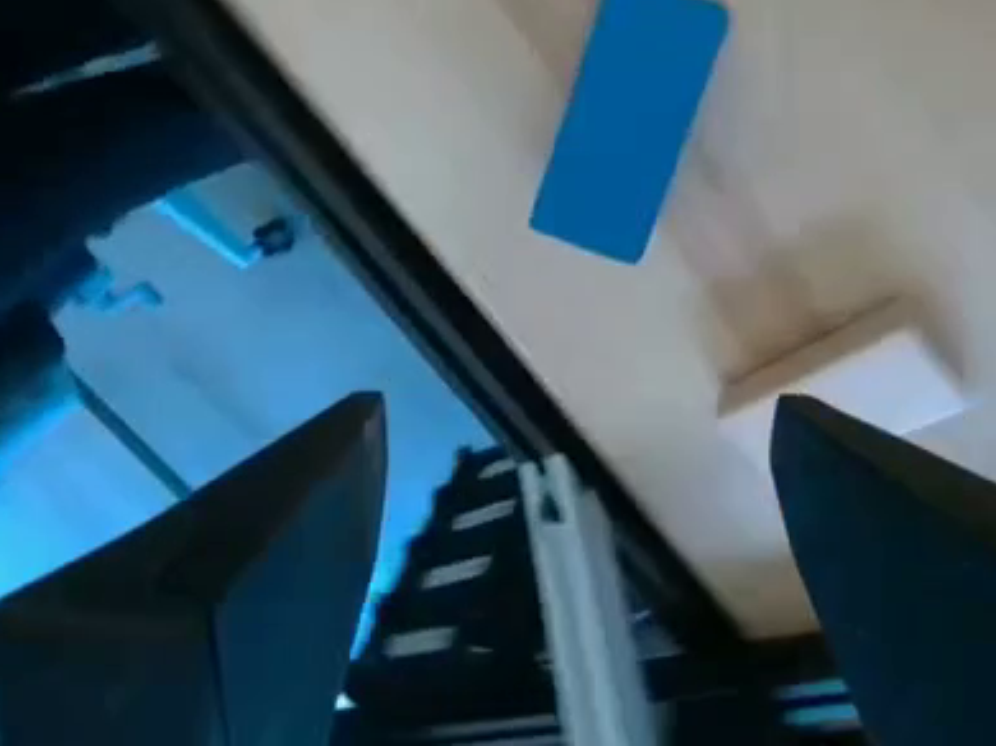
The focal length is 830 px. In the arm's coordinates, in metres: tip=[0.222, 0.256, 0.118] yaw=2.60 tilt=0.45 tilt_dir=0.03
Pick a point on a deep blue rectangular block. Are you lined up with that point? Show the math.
Deep blue rectangular block: at (657, 26)
Spot straight below the gripper: (747, 90)
Gap right in the image: about -0.023 m
Gap up in the image: about 0.017 m
Image right, in the arm's axes = (cos(yaw), sin(yaw)) = (cos(2.60), sin(2.60)) = (-0.857, 0.516)
Image up, in the arm's axes = (-sin(yaw), cos(yaw)) = (-0.516, -0.857)
Move = gap right * image right + gap up * image up = -0.023 * (-0.857, 0.516) + 0.017 * (-0.516, -0.857) = (0.011, -0.026) m
Goal = tip + move = (0.222, 0.256) + (0.011, -0.026) = (0.233, 0.230) m
Length of the move = sqrt(0.011^2 + (-0.026)^2) = 0.028 m
Lined up (within 0.02 m)? 0.028 >= 0.02, so no
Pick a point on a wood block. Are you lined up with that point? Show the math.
Wood block: at (874, 371)
Spot straight below the gripper: (747, 90)
Gap right in the image: about 0.046 m
Gap up in the image: about -0.069 m
Image right, in the arm's axes = (cos(yaw), sin(yaw)) = (cos(2.60), sin(2.60)) = (-0.857, 0.516)
Image up, in the arm's axes = (-sin(yaw), cos(yaw)) = (-0.516, -0.857)
Move = gap right * image right + gap up * image up = 0.046 * (-0.857, 0.516) + (-0.069) * (-0.516, -0.857) = (-0.004, 0.083) m
Goal = tip + move = (0.222, 0.256) + (-0.004, 0.083) = (0.218, 0.339) m
Length of the move = sqrt((-0.004)^2 + 0.083^2) = 0.083 m
Lined up (within 0.02 m)? 0.083 >= 0.02, so no
